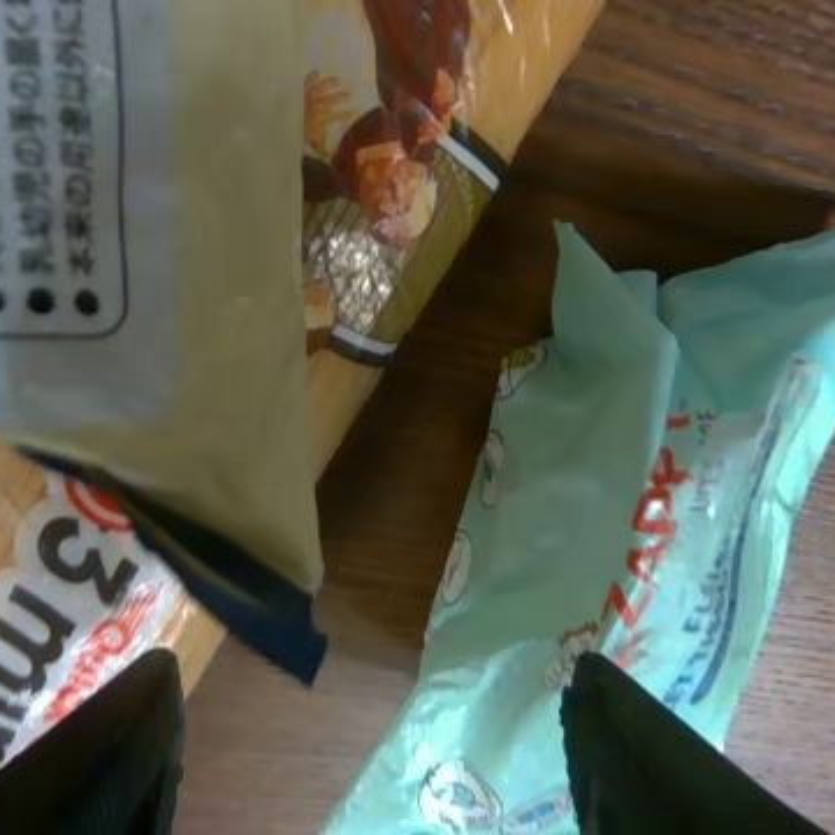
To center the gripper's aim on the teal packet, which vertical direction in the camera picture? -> up
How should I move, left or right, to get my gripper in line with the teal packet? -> right
